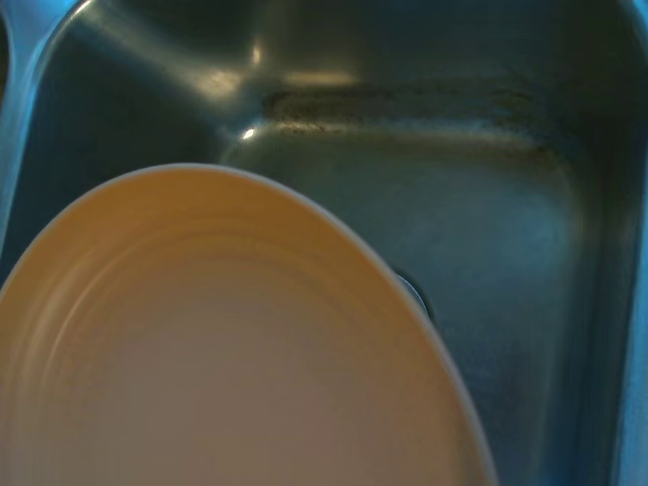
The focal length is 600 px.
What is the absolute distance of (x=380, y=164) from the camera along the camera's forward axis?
509mm

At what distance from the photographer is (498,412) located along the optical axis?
435mm

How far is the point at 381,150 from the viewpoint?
51.2 cm

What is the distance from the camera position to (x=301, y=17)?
447mm
